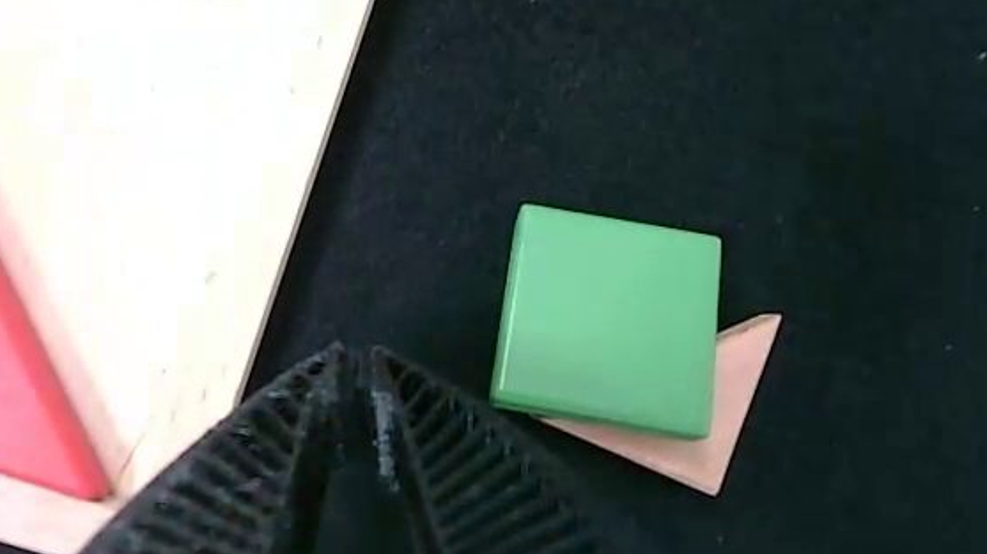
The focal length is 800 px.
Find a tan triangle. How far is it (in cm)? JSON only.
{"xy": [693, 462], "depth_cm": 13.8}
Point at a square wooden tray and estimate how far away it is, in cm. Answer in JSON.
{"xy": [123, 32], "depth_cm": 13.8}
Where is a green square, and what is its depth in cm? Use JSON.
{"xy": [606, 328], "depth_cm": 13.1}
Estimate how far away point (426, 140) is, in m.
0.145
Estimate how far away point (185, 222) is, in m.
0.137
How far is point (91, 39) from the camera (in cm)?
13.8
